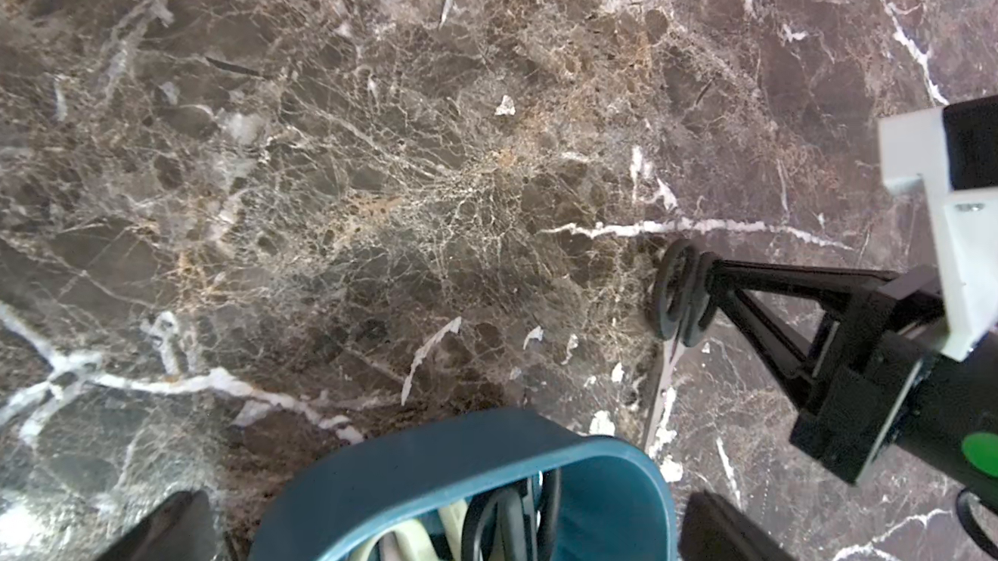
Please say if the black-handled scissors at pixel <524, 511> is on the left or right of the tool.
right
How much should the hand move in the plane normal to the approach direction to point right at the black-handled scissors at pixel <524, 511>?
right: 3.3 cm, down: 10.8 cm
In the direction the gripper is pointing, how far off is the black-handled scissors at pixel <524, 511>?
about 8.0 cm
